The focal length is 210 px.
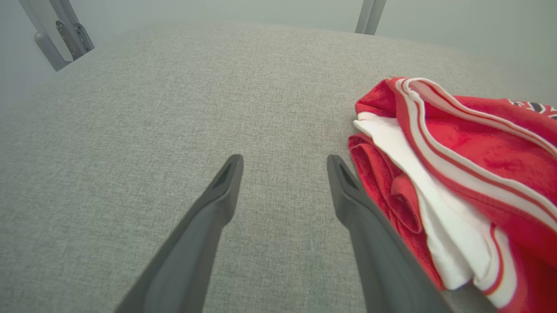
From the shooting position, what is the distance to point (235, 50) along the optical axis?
0.292m

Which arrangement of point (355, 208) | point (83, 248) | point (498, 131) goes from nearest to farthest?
point (355, 208)
point (83, 248)
point (498, 131)

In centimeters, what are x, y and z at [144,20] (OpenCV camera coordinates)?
(-46.8, -43.3, 70.7)

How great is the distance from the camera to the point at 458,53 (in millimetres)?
345

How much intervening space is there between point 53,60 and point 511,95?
44.11 inches

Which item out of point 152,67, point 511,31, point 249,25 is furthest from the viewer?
point 511,31

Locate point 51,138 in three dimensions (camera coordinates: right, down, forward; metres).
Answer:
(-0.202, -0.007, 0.175)

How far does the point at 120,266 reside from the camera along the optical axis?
0.122 metres

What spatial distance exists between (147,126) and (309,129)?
14.6 centimetres

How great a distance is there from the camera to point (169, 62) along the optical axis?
0.871 feet

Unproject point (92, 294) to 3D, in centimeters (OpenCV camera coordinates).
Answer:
(-10.9, 8.5, 11.3)

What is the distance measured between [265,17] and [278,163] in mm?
672

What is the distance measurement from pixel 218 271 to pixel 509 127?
0.219 m

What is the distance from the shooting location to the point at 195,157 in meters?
0.169

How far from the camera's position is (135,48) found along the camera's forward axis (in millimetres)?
298

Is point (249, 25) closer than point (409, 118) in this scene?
No

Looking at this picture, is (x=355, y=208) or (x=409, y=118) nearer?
(x=355, y=208)

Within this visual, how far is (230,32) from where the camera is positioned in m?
0.344

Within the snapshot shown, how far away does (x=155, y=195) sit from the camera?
148 millimetres

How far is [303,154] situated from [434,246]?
10.3 centimetres

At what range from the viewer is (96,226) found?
0.133 m

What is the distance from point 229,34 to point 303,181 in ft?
0.938

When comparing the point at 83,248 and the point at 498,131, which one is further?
the point at 498,131
